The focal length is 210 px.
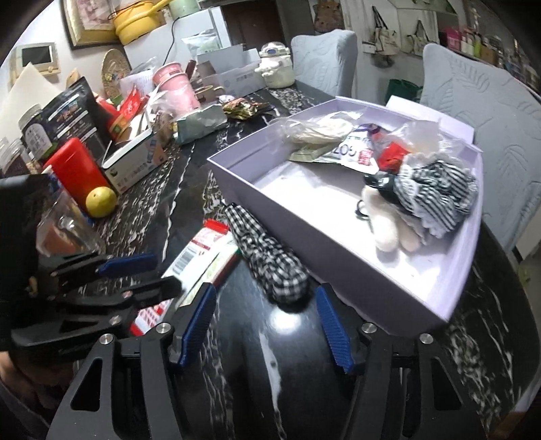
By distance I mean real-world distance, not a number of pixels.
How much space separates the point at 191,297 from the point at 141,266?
61 millimetres

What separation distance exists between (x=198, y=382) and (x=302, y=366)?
76 millimetres

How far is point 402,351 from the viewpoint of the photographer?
0.202ft

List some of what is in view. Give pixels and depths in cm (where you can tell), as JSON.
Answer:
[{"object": "white plush toy", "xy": [385, 217], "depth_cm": 14.1}, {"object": "yellow fruit", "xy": [101, 202], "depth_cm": 25.4}, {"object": "lilac box", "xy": [304, 244], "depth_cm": 13.2}, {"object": "red canister", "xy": [77, 169]}]

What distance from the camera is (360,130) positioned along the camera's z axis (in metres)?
0.187

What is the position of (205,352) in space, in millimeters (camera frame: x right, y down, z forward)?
(-45, 90, 131)

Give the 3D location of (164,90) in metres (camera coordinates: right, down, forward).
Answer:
(-0.237, -0.327, 0.360)

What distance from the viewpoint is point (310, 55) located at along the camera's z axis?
1.788 ft

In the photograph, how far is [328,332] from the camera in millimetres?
94

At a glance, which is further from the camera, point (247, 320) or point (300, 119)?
point (300, 119)

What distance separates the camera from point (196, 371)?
122 mm

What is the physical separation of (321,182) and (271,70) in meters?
0.509

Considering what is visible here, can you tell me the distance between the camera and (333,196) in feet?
0.649

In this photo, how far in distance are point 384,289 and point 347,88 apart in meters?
0.562

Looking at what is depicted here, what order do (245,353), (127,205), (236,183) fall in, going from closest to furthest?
1. (245,353)
2. (236,183)
3. (127,205)

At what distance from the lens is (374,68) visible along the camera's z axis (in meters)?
1.292

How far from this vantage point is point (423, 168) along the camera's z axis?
0.118 m

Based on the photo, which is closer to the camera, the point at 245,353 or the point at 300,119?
the point at 245,353
